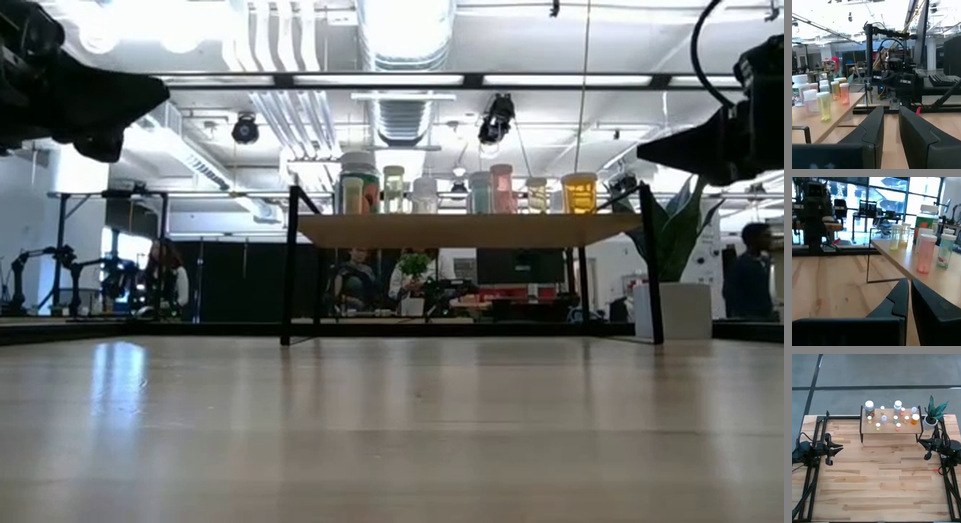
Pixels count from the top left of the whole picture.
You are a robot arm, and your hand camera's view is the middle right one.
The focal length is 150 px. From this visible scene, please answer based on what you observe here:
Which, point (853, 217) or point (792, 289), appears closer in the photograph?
point (792, 289)

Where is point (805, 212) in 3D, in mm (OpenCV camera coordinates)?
(-221, -153, 513)

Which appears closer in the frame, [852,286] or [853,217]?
[852,286]

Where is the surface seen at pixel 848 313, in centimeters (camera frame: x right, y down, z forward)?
(-6.3, 12.0, 36.5)

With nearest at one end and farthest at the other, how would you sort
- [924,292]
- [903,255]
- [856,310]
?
[924,292]
[903,255]
[856,310]

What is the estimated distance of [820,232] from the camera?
691 mm

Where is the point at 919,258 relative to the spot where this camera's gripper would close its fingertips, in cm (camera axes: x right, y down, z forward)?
(4.3, -2.3, 13.3)

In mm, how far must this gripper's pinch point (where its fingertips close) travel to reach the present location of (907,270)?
148

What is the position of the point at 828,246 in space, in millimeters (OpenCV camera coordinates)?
(-224, -70, 759)

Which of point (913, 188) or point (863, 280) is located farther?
point (913, 188)

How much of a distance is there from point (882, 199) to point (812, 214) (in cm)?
412.0

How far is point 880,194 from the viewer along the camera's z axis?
424.4cm

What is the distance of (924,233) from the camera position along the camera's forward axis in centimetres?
32.1

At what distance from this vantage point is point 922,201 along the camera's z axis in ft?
14.55

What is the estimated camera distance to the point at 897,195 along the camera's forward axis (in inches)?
170.64

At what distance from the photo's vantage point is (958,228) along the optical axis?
121.48 inches

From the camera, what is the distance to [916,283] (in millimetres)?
91

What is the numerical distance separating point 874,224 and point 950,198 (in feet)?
7.75

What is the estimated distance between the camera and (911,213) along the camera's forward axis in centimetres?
451.8

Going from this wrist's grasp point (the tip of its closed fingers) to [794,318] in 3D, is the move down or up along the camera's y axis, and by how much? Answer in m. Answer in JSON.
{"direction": "down", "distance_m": 0.101}

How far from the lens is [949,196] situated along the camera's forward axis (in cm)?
418.7

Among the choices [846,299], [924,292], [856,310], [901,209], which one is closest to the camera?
[924,292]

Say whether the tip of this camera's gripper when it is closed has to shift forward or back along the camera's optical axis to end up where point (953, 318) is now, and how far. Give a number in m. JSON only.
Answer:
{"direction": "back", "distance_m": 0.053}

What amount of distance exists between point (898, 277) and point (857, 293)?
17.5 cm

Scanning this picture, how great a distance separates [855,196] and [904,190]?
1.39m

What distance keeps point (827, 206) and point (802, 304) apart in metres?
0.32

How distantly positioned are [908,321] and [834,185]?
168.65 inches
